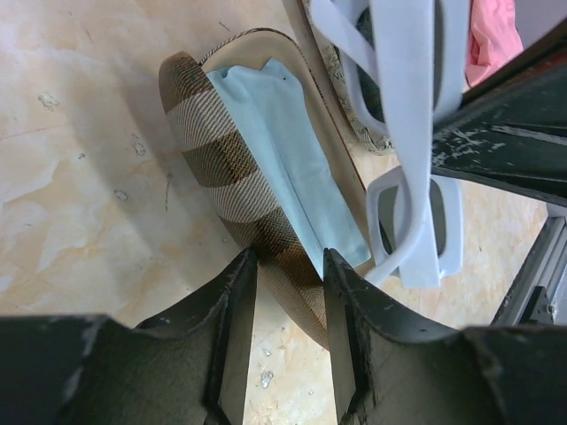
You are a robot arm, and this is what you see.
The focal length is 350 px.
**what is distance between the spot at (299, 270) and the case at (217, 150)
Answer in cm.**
5.7 centimeters

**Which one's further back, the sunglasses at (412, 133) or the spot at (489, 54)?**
the spot at (489, 54)

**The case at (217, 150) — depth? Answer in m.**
0.121 meters

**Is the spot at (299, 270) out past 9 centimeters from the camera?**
yes

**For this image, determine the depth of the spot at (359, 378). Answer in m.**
0.068 meters

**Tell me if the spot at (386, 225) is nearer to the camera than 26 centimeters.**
yes

